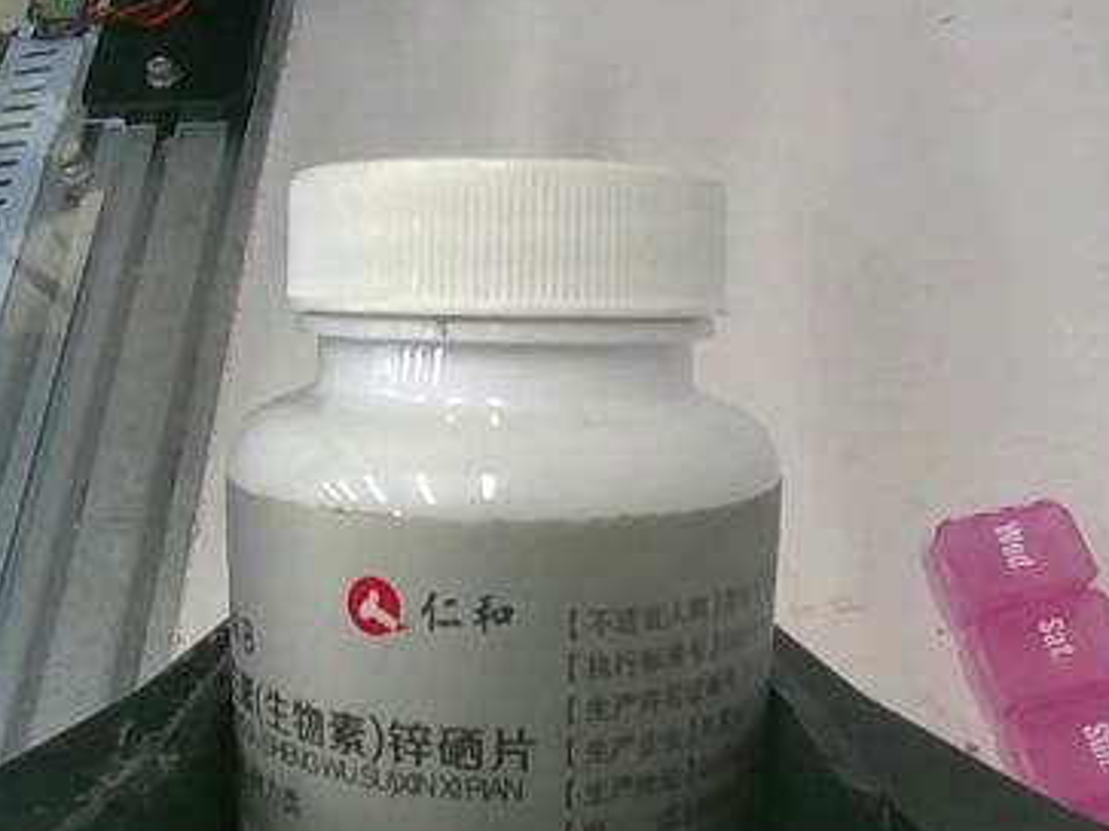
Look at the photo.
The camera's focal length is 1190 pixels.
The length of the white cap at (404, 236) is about 4 centimeters.
